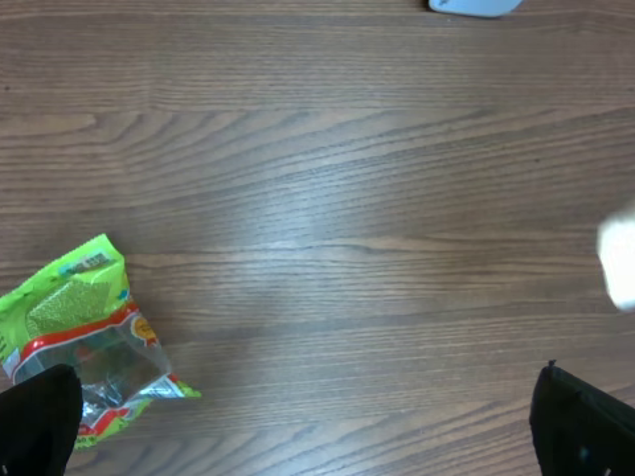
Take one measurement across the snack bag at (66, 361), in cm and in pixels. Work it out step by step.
Actual size ≈ 12.8 cm
Edge pixels: (23, 282), (108, 436)
Apparent size = √((108 - 23)² + (436 - 282)²) = 176 px
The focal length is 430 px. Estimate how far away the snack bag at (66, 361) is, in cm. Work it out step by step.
Distance from the camera = focal length × actual size / apparent size = 430 × 12.8 / 176 = 31.3 cm
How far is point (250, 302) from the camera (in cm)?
37.9
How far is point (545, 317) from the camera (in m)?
0.421
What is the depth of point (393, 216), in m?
0.403
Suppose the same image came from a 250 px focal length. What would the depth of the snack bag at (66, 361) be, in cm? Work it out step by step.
Distance from the camera = focal length × actual size / apparent size = 250 × 12.8 / 176 = 18.2 cm
